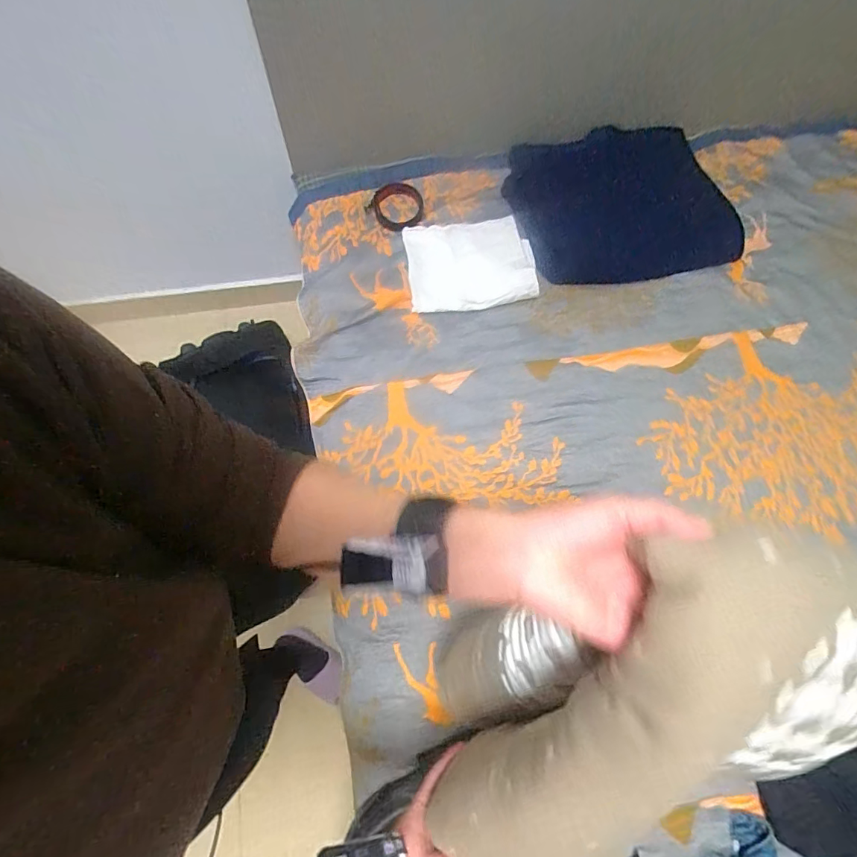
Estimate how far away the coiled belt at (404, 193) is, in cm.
115.8
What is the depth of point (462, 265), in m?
1.080
